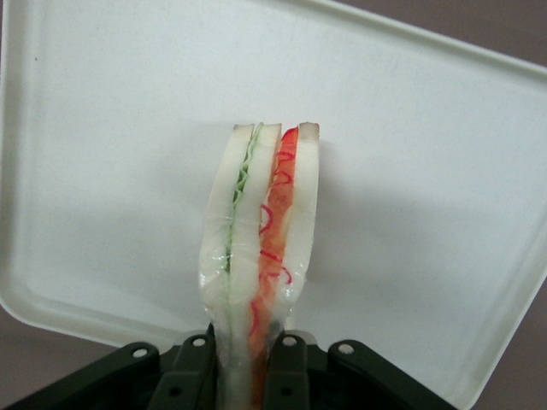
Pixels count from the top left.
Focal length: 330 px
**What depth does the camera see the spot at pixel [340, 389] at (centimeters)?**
I'd estimate 10.4 cm.

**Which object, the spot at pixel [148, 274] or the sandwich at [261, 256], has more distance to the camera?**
That would be the spot at pixel [148, 274].

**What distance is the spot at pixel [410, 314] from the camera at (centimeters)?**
About 25.1 cm from the camera.

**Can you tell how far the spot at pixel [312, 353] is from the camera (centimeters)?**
Approximately 11.7 cm.

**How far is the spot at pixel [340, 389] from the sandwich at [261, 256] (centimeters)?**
About 5.3 cm, straight-line.

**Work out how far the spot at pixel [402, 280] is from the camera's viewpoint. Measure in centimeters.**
About 24.3 cm from the camera.

